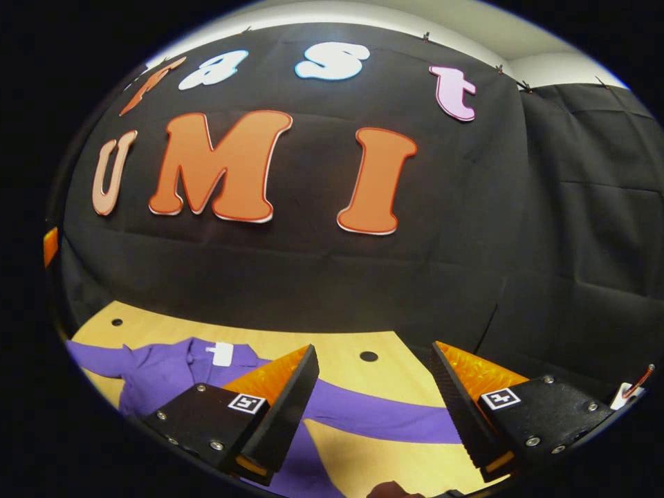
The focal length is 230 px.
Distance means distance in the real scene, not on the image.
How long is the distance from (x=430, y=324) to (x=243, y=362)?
60.4 centimetres

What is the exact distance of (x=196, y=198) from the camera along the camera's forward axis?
0.442m

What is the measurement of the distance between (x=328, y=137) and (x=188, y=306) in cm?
65.0

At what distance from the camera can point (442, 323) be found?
66.5 cm

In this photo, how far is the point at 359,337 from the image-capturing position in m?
0.635

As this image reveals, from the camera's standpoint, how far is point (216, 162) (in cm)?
42.1

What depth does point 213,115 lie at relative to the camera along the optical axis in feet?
1.246

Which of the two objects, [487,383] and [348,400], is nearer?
[487,383]

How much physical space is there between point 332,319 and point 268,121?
62.0 cm

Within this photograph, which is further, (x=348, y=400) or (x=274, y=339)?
(x=274, y=339)

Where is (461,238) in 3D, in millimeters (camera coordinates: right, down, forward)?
(382, -37, 578)

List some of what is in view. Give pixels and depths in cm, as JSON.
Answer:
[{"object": "long sleeve", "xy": [380, 415], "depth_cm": 30.8}]

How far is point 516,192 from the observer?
0.535 meters

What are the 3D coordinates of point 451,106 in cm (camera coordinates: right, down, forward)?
(31.2, -46.9, 43.9)

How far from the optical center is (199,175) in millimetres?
424

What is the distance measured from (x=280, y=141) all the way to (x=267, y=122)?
0.067 meters

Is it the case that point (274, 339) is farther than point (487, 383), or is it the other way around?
point (274, 339)

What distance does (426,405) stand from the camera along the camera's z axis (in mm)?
323
